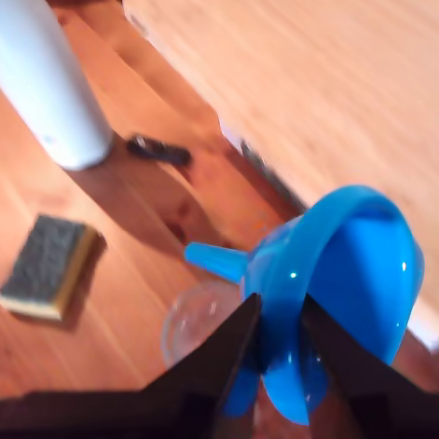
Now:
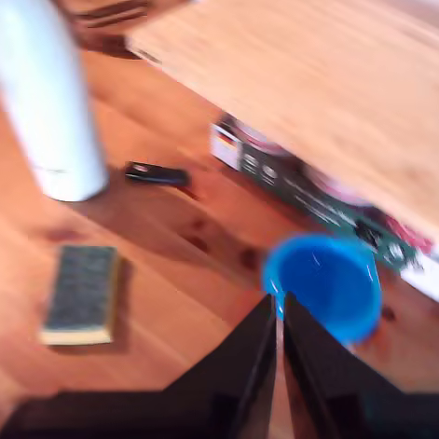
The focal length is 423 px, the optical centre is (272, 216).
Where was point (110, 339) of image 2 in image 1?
[59, 316]
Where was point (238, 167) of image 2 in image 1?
[242, 152]
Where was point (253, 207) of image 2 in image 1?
[246, 199]
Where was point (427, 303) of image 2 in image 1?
[415, 348]
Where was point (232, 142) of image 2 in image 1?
hidden
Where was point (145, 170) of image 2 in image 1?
[146, 144]
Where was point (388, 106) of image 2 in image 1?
[393, 105]
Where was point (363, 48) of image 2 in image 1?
[392, 26]
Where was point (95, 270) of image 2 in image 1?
[60, 245]
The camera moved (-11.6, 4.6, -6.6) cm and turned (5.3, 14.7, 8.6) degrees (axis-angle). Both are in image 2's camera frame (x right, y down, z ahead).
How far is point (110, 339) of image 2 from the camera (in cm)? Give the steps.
Match in image 1: (59, 316)
Lens distortion: small
Corrected for the turn = (59, 316) rotated by (-5.3, -14.7, -8.6) degrees = (-86, 429)
Shift in x = -86 - 110 = -196 px
Pixels from centre = -86 - 272 = -358 px
Depth = (focal length * move right - pixels from centre * move ahead) / shift = (423 * (-11.6) - (-358) * (-6.6)) / (-196) = (-4906.8 - 2362.8) / (-196) = -7269.6 / (-196) = 37.1 cm
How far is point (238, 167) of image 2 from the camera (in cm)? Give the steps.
Match in image 1: (242, 152)
Lens distortion: small
Corrected for the turn = (242, 152) rotated by (-5.3, -14.7, -8.6) degrees = (123, 203)
Shift in x = 123 - 238 = -115 px
Pixels from centre = 123 - 272 = -149 px
Depth = (focal length * move right - pixels from centre * move ahead) / shift = (423 * (-11.6) - (-149) * (-6.6)) / (-115) = (-4906.8 - 983.4) / (-115) = -5890.2 / (-115) = 51.2 cm
